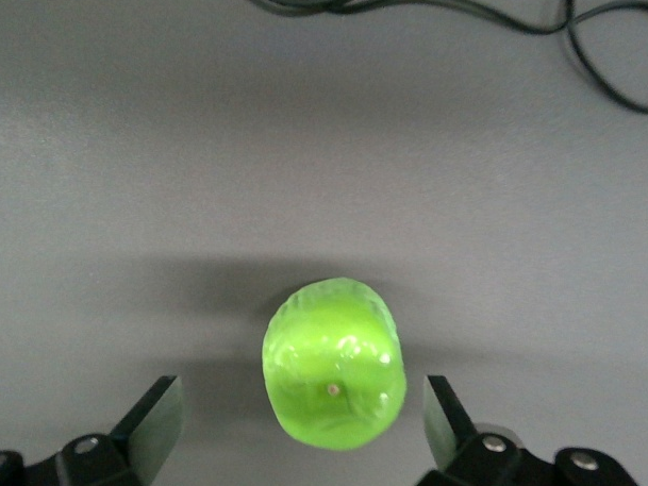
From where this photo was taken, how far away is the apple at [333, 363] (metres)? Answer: 0.156 metres
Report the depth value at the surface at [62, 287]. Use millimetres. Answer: 229 millimetres
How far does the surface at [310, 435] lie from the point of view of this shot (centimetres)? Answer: 16.3 centimetres
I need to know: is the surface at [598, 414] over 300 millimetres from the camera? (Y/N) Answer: N
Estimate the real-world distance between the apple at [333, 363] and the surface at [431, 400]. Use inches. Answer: 1.5 inches
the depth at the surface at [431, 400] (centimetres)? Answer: 13.7 centimetres
